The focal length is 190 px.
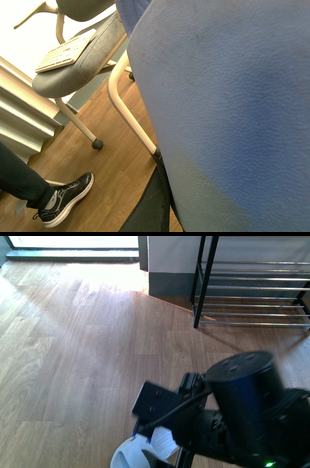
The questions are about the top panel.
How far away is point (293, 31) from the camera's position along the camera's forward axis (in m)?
0.063

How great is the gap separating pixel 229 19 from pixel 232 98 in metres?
0.029

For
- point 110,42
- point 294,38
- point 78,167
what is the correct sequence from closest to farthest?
point 294,38 < point 110,42 < point 78,167

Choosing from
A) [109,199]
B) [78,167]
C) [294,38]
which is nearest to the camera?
[294,38]

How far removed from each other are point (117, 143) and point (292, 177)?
0.959m

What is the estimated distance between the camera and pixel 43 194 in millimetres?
806

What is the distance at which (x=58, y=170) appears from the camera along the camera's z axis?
115.0 centimetres

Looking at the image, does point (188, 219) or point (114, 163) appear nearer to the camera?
point (188, 219)

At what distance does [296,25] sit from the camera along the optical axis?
0.063m

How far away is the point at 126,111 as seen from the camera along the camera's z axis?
638 millimetres

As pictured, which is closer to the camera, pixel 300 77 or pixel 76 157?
pixel 300 77

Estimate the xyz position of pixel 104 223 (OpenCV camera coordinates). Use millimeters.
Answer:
(-196, 408, 748)

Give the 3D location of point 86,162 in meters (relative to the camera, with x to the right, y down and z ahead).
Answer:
(-0.365, 0.237, 1.036)

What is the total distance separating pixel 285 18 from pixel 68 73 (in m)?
0.595

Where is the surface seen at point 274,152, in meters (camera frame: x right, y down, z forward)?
(0.042, 0.012, 0.067)

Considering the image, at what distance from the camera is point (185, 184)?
0.072 m

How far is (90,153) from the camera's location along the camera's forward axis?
3.505ft

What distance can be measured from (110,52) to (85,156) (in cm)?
68.6

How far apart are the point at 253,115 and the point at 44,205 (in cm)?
97.3

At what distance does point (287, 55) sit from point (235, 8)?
0.025m

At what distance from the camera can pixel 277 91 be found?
0.066m

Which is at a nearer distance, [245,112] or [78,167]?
[245,112]

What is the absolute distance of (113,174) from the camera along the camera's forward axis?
2.877ft
